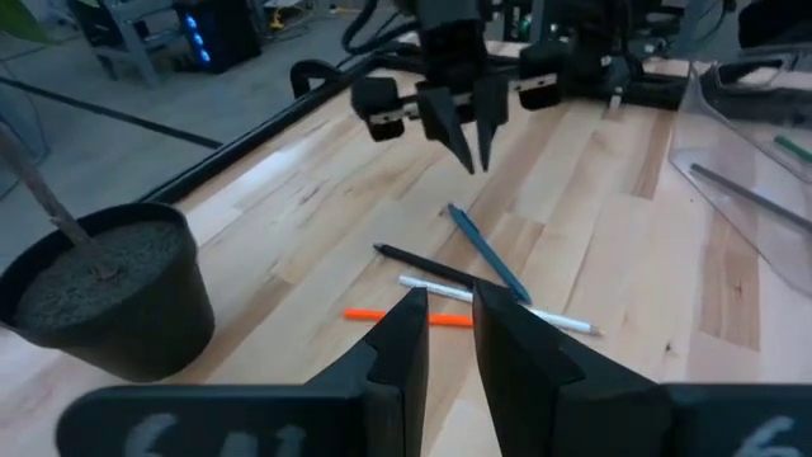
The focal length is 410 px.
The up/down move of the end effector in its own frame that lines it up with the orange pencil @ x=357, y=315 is 13 centimetres down.
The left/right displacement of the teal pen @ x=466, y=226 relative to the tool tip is 4 centimetres right.
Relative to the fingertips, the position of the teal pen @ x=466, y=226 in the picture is higher.
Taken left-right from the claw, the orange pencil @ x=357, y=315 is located 6 centimetres left.
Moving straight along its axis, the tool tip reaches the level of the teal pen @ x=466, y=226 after 29 centimetres.
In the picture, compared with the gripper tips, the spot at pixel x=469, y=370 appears lower.
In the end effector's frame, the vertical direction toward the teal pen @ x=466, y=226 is down.
